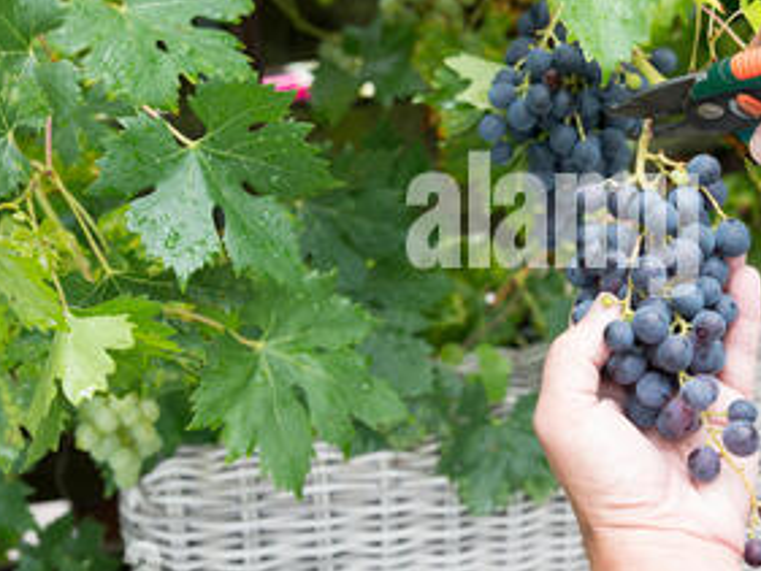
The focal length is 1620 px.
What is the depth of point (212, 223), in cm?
80.7
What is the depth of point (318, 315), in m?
0.91
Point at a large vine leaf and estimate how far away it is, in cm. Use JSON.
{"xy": [218, 182], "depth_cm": 81.6}
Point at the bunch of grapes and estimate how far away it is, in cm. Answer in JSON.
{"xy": [670, 315], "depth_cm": 78.0}
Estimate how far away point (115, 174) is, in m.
0.79
